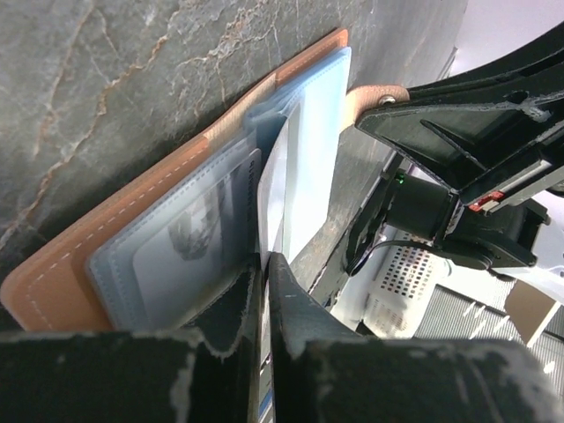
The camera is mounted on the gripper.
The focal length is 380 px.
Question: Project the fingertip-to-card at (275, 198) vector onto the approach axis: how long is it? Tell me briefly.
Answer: The card at (275, 198): 1.7 cm.

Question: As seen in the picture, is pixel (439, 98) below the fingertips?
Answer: No.

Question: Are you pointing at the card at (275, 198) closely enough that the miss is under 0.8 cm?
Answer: no

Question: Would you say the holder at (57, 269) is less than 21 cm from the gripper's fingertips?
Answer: yes

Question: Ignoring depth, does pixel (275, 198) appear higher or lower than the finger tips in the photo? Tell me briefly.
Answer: In the photo, pixel (275, 198) appears higher than the finger tips.

